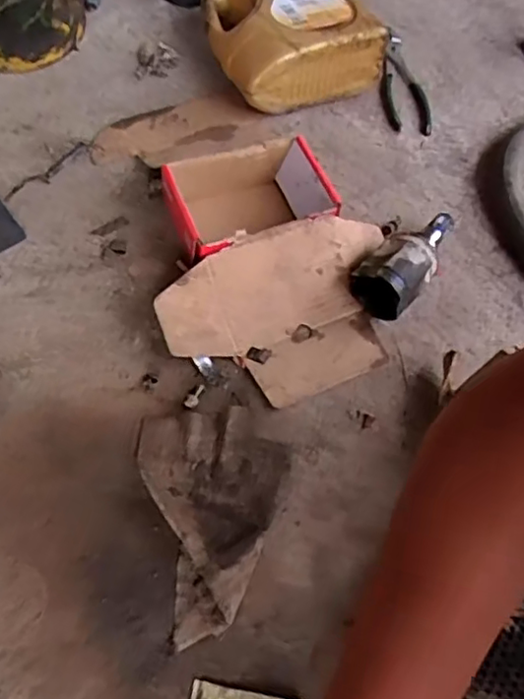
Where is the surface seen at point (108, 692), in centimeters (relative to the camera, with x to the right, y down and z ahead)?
(-13.3, 29.4, 57.2)

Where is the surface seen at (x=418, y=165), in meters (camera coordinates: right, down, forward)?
(0.217, -0.257, 0.889)

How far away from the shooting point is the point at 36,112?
2.847 ft

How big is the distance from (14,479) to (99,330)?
185mm

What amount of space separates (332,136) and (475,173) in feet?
0.665

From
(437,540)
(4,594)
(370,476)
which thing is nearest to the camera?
(437,540)

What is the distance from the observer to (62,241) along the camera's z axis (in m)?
0.779

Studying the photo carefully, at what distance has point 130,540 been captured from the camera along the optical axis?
63.1cm

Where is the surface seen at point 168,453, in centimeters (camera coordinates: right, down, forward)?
(-9.8, 10.7, 67.3)

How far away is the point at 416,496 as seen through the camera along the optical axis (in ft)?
1.187

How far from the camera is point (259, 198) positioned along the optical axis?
820 millimetres

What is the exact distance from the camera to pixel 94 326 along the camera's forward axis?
0.723m

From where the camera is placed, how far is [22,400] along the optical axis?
68.6cm

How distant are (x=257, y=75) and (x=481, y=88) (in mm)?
362

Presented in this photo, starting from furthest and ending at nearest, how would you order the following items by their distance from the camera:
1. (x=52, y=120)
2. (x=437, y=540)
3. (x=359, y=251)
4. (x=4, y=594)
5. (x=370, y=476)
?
(x=52, y=120) → (x=359, y=251) → (x=370, y=476) → (x=4, y=594) → (x=437, y=540)

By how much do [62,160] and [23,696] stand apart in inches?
24.29

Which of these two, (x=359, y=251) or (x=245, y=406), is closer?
(x=245, y=406)

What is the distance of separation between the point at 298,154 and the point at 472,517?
55.7cm

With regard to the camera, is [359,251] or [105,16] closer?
[359,251]

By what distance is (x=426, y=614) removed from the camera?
1.113ft

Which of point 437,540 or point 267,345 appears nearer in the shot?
point 437,540

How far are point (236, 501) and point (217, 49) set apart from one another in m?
0.634

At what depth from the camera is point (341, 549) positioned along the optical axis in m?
0.649
